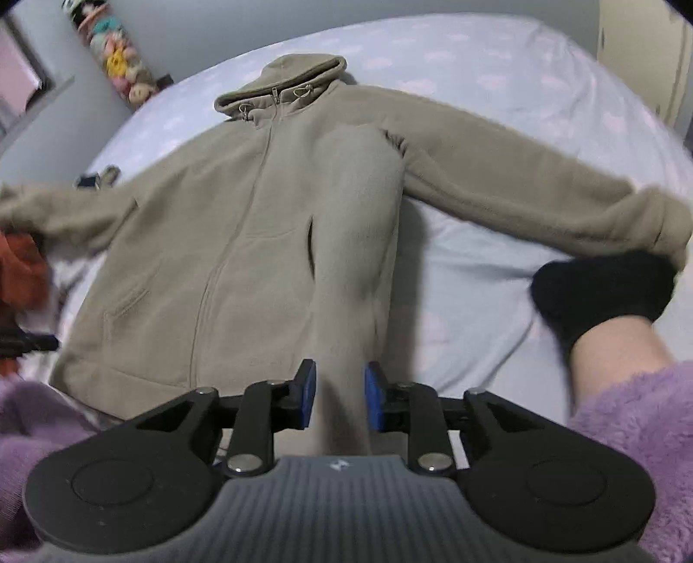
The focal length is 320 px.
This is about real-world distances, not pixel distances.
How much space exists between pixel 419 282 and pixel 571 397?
18.7 centimetres

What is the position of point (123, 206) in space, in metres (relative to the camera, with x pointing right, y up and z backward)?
(-0.433, 0.168, -0.517)

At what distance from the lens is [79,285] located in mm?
491

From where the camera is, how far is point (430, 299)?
0.307m

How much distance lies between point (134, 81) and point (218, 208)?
2054 mm

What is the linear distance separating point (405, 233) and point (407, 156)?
0.099 metres

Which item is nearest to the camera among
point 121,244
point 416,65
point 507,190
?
point 507,190

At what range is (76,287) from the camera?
0.489 metres

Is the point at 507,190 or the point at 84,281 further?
the point at 84,281

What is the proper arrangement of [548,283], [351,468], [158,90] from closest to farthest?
[351,468]
[548,283]
[158,90]

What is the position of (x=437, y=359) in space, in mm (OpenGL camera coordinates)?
(82, -59, -276)

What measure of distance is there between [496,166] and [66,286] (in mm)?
767

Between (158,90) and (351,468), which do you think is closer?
(351,468)

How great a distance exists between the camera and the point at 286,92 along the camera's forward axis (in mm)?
545

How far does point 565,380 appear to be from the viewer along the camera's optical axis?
0.235 metres

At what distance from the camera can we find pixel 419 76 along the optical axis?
0.505 meters

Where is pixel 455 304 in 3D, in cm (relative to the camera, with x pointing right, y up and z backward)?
(10.5, -1.1, -29.9)

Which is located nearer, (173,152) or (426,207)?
(426,207)

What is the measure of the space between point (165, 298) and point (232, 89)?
66.9 cm

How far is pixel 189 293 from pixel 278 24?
187.4cm

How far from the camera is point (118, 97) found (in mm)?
1543

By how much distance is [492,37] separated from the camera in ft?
1.881

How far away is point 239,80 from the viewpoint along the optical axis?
2.500ft
